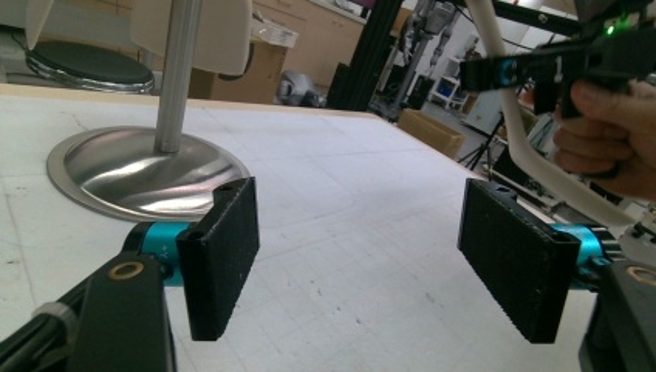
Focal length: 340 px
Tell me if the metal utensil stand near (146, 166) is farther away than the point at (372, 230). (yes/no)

no

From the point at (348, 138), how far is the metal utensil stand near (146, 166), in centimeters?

about 32.5 cm

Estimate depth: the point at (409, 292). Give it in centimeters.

about 25.5 cm

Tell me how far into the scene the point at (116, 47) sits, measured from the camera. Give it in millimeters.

about 1684 mm

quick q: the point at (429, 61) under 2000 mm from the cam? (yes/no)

no

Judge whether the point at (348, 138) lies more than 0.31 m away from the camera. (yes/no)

yes

